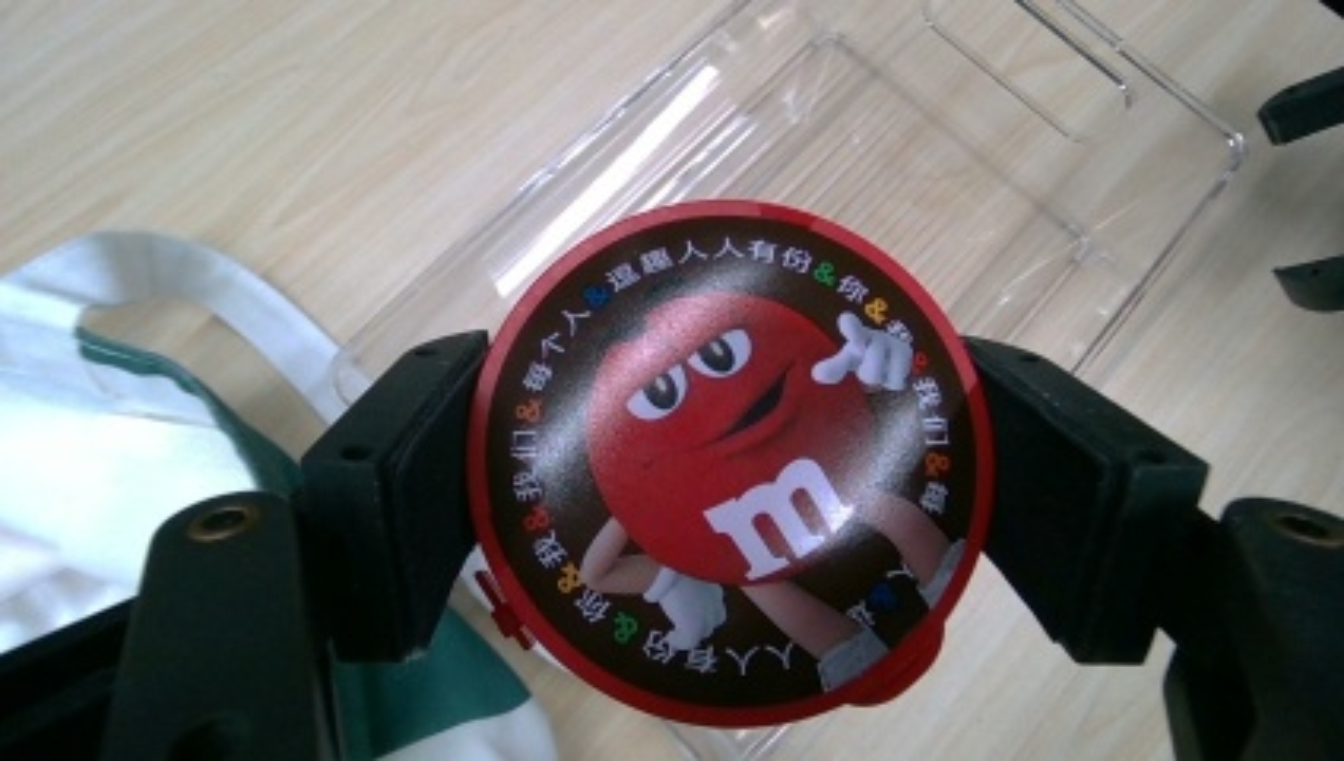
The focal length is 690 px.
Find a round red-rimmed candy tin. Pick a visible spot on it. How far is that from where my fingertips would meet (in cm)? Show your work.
Where the fingertips would meet: pixel (733, 393), depth ≈ 11.2 cm
Round red-rimmed candy tin: pixel (730, 435), depth ≈ 8.2 cm
Ahead = object depth - fingertip depth = 8.2 - 11.2 = -3.0 cm
Right of the fingertips ≈ -0.3 cm
Down from the fingertips ≈ 0.5 cm
Distance = √(ahead² + right² + down²) = √((-3.0)² + (-0.3)² + 0.5²) = 3.1 cm
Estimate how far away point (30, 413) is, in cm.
21.7
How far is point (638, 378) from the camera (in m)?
0.083
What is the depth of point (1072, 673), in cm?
25.8
